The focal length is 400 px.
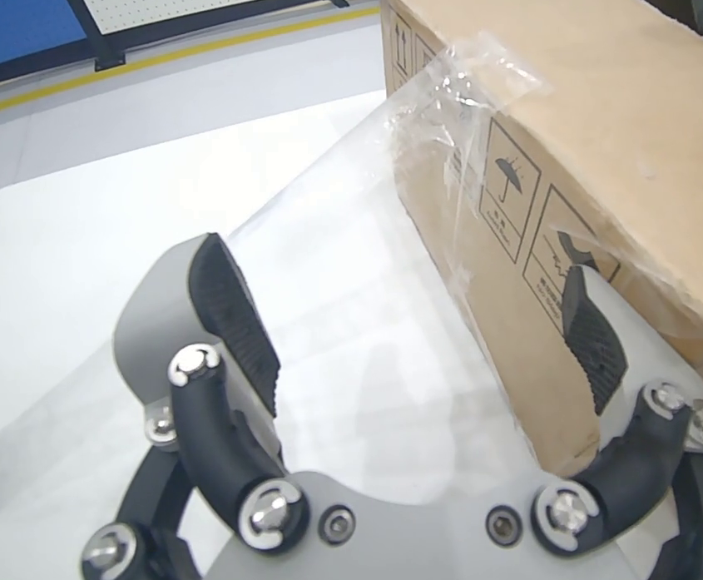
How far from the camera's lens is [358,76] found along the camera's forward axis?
1.625m

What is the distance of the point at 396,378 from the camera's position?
248 mm

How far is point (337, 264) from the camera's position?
30.1 cm

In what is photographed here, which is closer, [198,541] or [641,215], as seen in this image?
[641,215]

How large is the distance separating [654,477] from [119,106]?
2.040m

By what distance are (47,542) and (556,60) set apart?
0.336 meters

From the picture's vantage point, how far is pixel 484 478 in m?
0.211

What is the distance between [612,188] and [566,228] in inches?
0.69

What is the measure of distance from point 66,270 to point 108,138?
149.4 centimetres

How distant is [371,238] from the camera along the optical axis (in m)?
0.310

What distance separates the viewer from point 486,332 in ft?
0.727

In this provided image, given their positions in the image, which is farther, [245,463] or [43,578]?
[43,578]

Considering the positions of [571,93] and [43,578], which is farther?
[43,578]

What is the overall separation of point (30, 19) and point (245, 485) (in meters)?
2.397

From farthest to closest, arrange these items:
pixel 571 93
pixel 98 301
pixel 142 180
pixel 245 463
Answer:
1. pixel 142 180
2. pixel 98 301
3. pixel 571 93
4. pixel 245 463

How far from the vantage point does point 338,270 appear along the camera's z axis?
0.980 feet

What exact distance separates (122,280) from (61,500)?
5.72 inches

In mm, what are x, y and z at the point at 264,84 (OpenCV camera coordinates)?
(-372, -868, 1661)

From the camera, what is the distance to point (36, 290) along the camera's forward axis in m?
0.328

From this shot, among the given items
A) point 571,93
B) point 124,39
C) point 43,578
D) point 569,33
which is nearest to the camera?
point 571,93

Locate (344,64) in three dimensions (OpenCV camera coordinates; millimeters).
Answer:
(-41, -1004, 1693)

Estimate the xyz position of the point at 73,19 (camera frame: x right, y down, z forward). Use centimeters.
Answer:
(-121.8, -116.7, 174.0)

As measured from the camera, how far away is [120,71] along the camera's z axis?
1.855m
